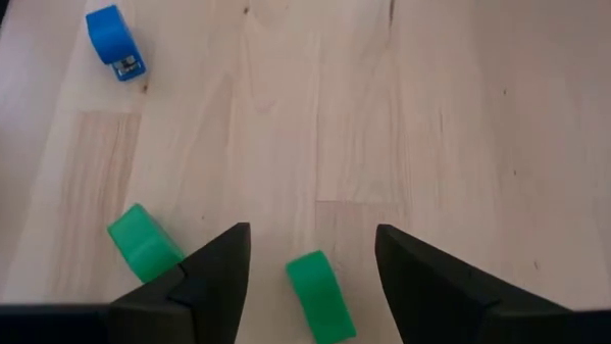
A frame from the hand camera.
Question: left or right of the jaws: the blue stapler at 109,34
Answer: left

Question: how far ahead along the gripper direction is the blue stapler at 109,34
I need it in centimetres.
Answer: 8.4

